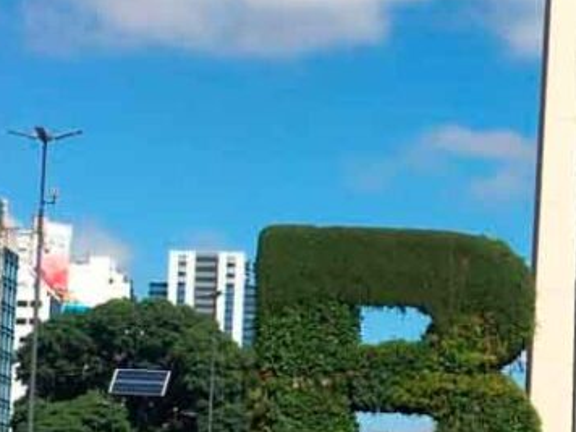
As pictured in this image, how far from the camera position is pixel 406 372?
38.2 metres

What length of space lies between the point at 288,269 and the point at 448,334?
3.67 metres

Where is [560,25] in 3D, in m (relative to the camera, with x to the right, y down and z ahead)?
(6.37, -4.46, 42.51)

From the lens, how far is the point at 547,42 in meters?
42.7

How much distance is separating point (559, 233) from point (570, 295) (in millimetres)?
1457

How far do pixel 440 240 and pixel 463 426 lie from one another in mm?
3980

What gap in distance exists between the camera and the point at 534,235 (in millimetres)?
42853

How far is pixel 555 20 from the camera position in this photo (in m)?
42.6

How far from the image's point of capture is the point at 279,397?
37.9m

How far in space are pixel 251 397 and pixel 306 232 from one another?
12.2 feet

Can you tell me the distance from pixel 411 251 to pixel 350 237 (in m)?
1.35

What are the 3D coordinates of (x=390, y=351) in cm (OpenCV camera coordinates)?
(217, 287, 3809)

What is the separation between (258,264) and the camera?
127ft

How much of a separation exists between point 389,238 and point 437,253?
110cm

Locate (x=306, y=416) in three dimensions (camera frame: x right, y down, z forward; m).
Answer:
(0.39, 4.21, 37.79)

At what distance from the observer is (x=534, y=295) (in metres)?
40.2

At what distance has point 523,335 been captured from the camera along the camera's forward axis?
39419 mm

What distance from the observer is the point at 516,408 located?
38.6 metres
